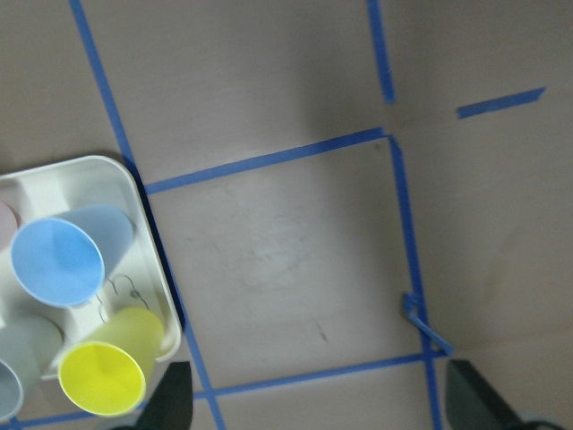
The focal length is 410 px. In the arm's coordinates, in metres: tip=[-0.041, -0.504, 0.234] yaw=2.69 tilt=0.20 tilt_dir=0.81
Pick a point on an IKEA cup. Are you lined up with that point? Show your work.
IKEA cup: pixel (30, 340)
Where the gripper would land: (317, 202)
Offset right in the picture ~ -0.273 m
Offset up in the picture ~ -0.123 m
Picture right, in the arm's axes = (cos(yaw), sin(yaw)) = (cos(2.69), sin(2.69)) = (-0.900, 0.436)
Picture up, in the arm's axes = (-sin(yaw), cos(yaw)) = (-0.436, -0.900)
Move = offset right * picture right + offset up * picture up = -0.273 * (-0.900, 0.436) + (-0.123) * (-0.436, -0.900) = (0.299, -0.008) m
Target = tip + move = (-0.041, -0.504) + (0.299, -0.008) = (0.258, -0.512) m
Distance to move = sqrt(0.299**2 + (-0.008)**2) = 0.299 m
Lined up (within 0.02 m)? 0.299 >= 0.02, so no
